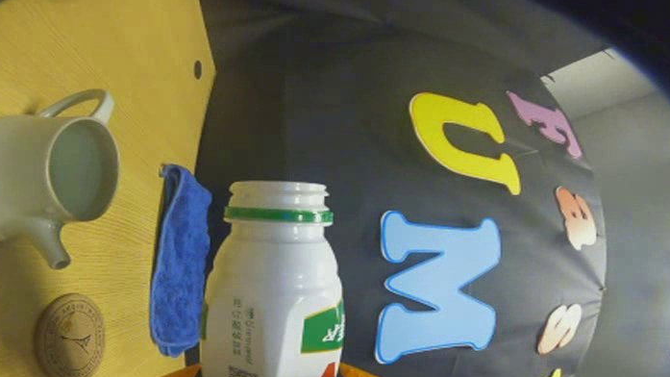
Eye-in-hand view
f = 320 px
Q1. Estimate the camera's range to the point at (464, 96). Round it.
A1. 0.71 m, roughly.

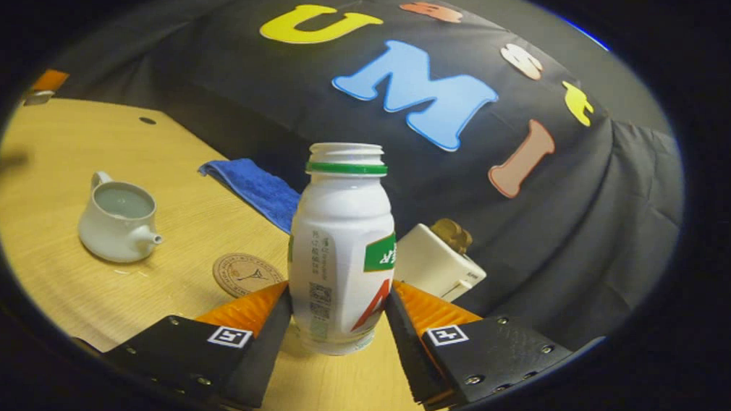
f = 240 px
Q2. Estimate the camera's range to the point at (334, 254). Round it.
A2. 0.10 m, roughly.

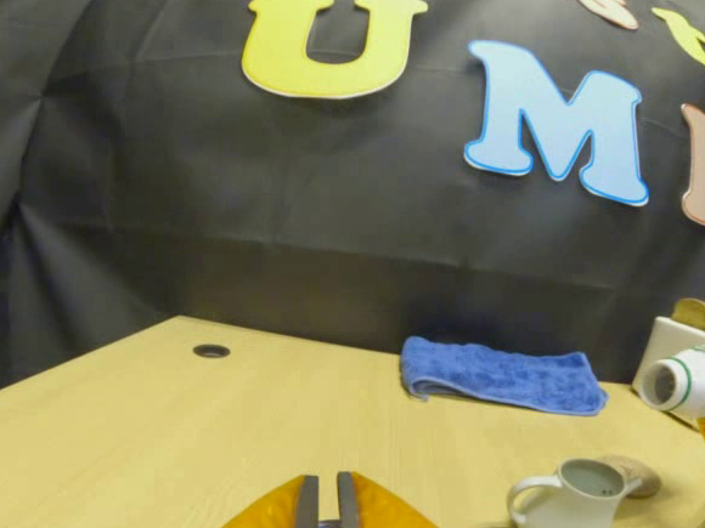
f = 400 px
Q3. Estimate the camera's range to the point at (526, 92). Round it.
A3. 0.63 m, roughly.

